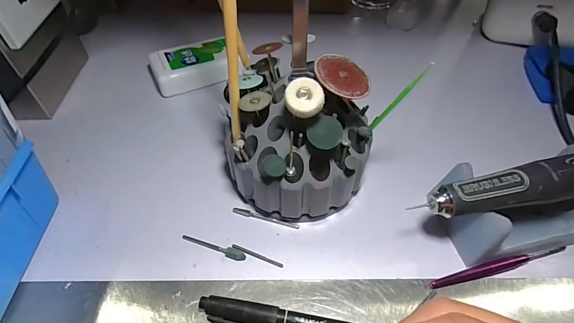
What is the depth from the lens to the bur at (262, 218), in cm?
24.8
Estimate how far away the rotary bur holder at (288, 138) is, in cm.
23.3
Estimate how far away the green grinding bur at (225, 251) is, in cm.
23.3
